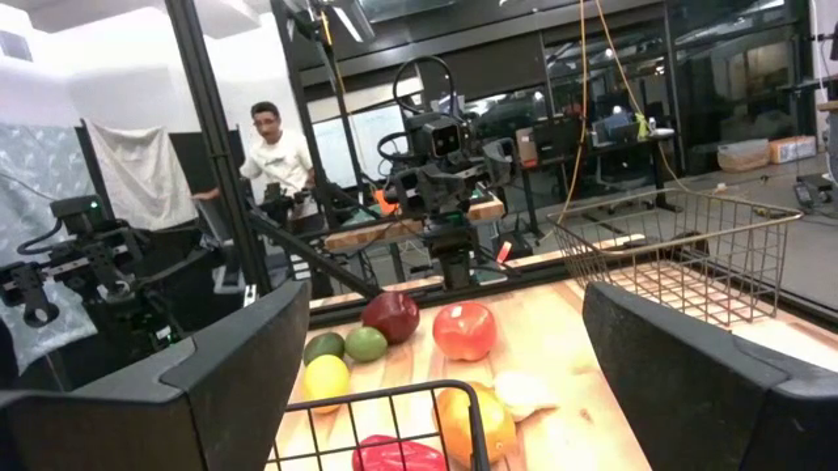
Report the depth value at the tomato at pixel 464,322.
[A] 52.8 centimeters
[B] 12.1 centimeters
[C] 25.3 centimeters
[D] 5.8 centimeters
[A]
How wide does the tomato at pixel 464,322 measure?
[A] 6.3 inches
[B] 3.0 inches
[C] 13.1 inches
[B]
